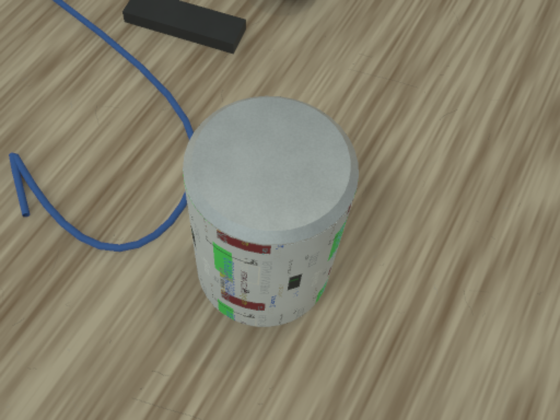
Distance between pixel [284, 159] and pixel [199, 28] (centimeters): 20.4 cm
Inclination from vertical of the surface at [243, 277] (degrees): 0°
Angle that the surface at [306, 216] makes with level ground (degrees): 0°
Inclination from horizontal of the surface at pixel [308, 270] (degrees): 90°
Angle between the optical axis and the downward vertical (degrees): 29°
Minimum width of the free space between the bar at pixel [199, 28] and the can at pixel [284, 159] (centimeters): 12.2 cm
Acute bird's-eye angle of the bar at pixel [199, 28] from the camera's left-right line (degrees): 18°
